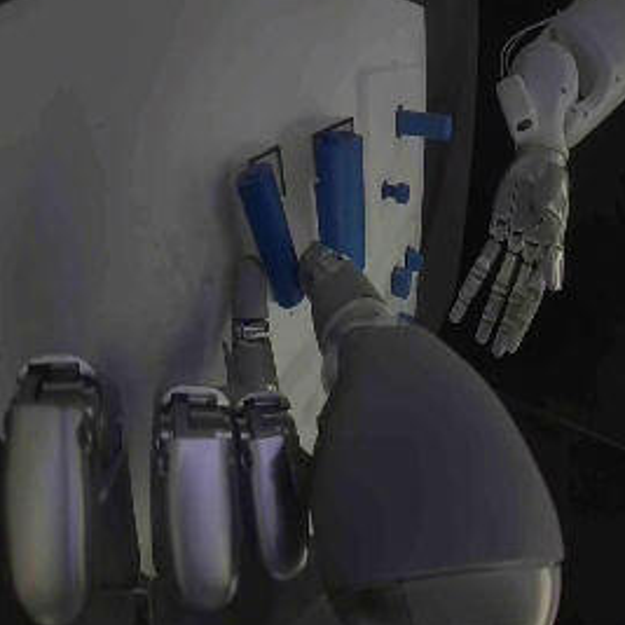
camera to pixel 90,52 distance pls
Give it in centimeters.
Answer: 7.1 cm.
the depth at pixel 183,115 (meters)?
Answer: 0.104 m.
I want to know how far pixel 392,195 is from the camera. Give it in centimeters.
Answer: 23.6 cm.
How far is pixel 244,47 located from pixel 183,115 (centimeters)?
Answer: 4.0 cm.
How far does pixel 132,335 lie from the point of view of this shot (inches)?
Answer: 4.2 in.
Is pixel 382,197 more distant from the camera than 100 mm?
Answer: Yes.
